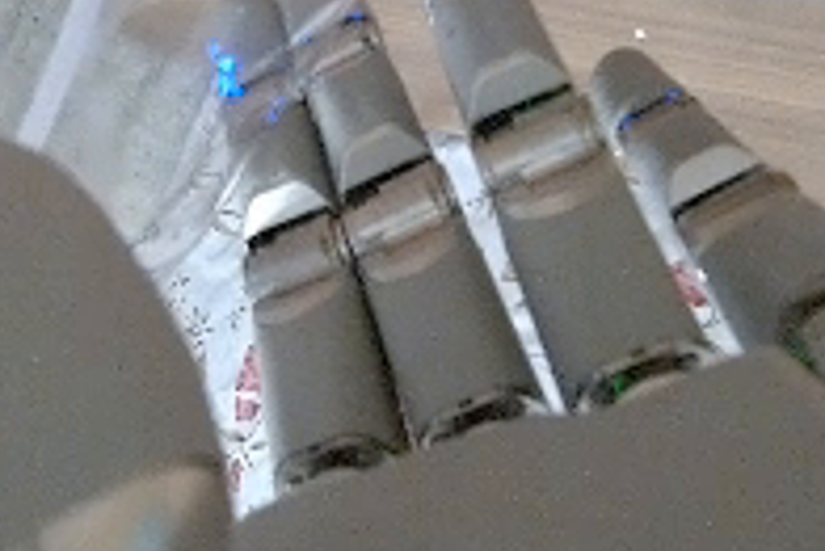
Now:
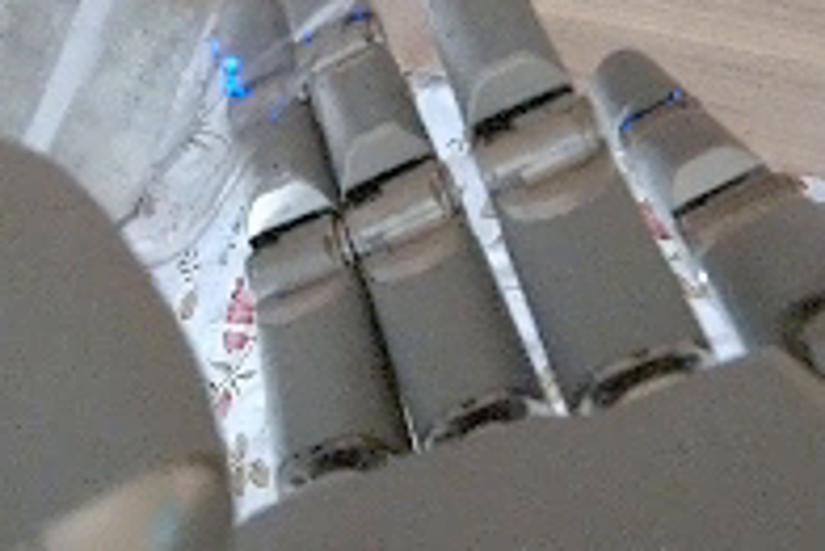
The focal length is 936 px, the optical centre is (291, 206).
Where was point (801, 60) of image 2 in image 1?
out of view
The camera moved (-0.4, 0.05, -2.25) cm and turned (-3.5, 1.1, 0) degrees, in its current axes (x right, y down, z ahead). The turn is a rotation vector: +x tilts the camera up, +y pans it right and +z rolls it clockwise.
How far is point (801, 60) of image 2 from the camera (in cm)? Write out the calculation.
In image 1: out of view, so can't triangulate
Depth by eye ~ 34.6 cm
